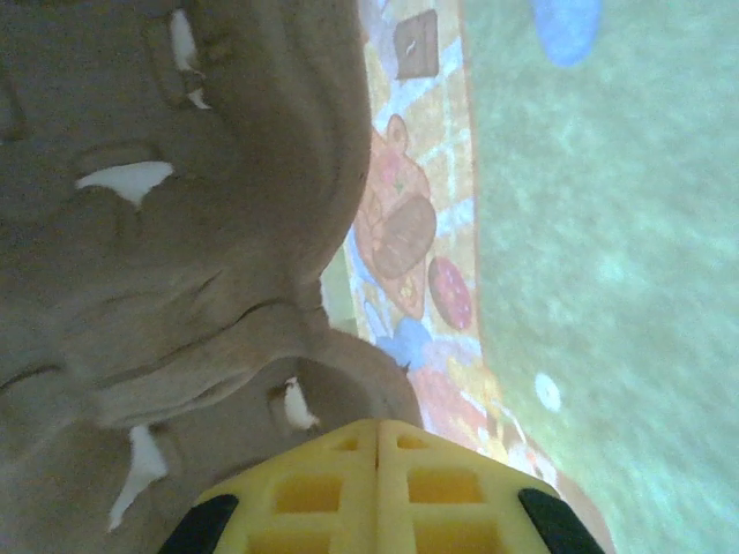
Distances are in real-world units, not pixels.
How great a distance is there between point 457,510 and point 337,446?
2.7 centimetres

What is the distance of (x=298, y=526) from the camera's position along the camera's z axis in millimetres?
58

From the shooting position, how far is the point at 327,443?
0.263ft

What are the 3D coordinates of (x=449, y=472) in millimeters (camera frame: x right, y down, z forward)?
(13, 31, 71)

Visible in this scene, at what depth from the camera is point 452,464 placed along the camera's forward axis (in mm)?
72

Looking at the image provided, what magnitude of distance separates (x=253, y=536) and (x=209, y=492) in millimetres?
13

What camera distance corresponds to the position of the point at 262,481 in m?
0.067

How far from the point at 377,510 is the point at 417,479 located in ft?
0.042

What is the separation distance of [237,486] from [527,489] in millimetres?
42

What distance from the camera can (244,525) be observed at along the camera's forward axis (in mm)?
57

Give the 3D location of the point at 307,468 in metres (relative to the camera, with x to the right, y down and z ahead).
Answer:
(-0.010, 0.030, 0.072)

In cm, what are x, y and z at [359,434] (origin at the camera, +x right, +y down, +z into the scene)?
(-0.2, 2.9, 8.4)

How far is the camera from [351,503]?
62 millimetres

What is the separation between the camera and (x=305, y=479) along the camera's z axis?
0.233 ft

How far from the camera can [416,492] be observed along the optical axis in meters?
0.071

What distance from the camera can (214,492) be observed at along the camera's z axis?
0.214 feet
